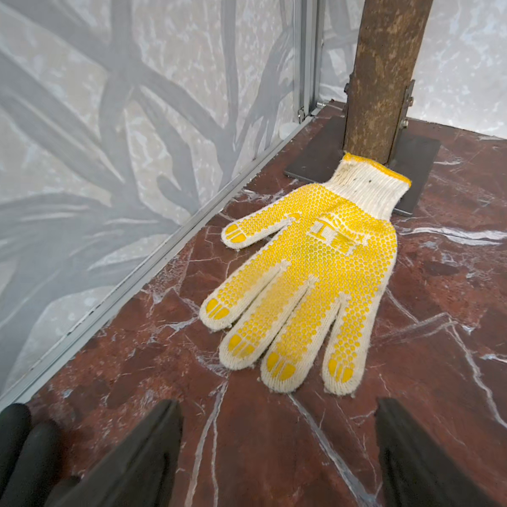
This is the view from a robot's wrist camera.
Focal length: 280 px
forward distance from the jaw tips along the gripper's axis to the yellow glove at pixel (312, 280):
13.3 centimetres.
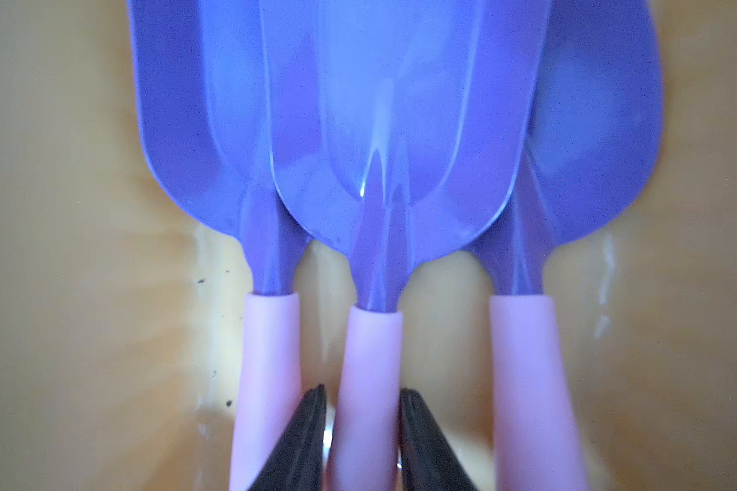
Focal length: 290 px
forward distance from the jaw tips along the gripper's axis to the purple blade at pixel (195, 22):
3.9 centimetres.
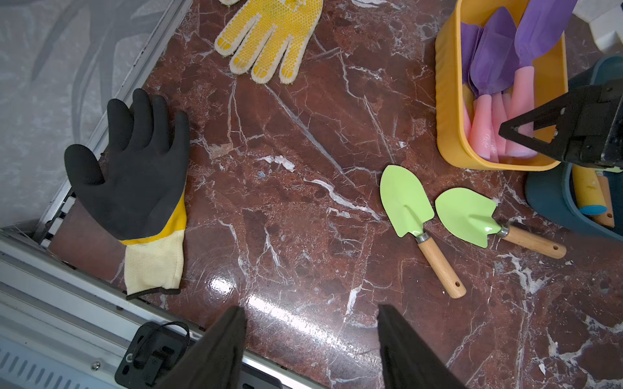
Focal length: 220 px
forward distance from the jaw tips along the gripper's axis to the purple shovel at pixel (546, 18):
25.9 centimetres.
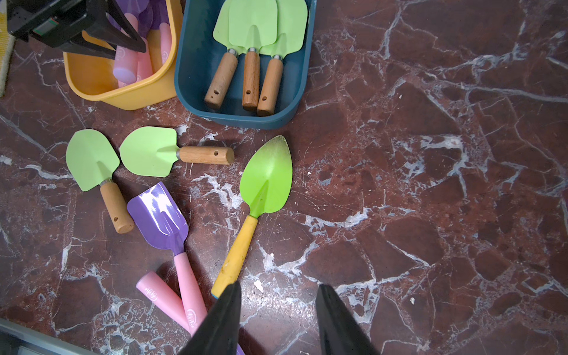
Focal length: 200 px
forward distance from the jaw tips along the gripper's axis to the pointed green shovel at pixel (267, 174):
19.8 centimetres.
